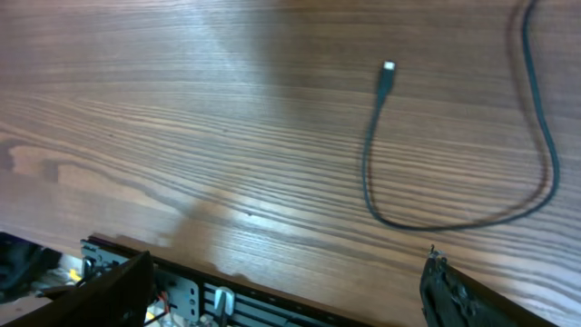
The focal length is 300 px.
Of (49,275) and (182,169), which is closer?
(182,169)

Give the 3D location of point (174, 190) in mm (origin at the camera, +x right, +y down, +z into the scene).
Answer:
(-160, 39, 416)

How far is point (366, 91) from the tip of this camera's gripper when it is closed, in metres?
0.24

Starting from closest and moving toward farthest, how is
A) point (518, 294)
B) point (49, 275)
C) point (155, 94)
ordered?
point (518, 294) → point (155, 94) → point (49, 275)

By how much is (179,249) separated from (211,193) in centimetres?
11.4

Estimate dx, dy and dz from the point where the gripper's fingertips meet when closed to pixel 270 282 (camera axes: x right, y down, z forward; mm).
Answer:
(-22, 125, 297)

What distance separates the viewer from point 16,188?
0.55 meters

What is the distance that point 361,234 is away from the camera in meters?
0.33

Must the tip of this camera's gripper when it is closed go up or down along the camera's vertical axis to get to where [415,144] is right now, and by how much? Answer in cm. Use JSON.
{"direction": "up", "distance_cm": 5.3}

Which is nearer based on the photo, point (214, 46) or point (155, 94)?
point (214, 46)

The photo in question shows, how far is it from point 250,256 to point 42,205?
429 millimetres

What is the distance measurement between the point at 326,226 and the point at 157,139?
25.7cm

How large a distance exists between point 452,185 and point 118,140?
442 mm

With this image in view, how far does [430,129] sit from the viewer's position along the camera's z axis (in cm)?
28.5

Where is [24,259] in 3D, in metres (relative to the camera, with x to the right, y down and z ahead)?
(-1.495, 0.547, 1.655)

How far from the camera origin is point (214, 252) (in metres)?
0.41

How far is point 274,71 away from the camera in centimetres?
32.8

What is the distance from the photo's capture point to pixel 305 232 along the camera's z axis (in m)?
0.36

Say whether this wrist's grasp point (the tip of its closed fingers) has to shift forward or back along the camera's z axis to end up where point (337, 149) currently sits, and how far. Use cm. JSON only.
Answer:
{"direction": "forward", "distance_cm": 22.7}

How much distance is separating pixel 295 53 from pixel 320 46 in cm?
2.8

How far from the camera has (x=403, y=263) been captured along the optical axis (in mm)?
323

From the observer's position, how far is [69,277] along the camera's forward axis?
184.4cm

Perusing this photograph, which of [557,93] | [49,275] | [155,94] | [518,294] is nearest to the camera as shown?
[557,93]

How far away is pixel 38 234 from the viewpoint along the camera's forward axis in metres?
0.56

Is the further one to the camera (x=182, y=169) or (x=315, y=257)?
(x=182, y=169)

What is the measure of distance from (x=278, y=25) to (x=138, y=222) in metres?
0.36

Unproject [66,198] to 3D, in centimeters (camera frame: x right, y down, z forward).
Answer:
(-38.4, 6.2, 50.7)
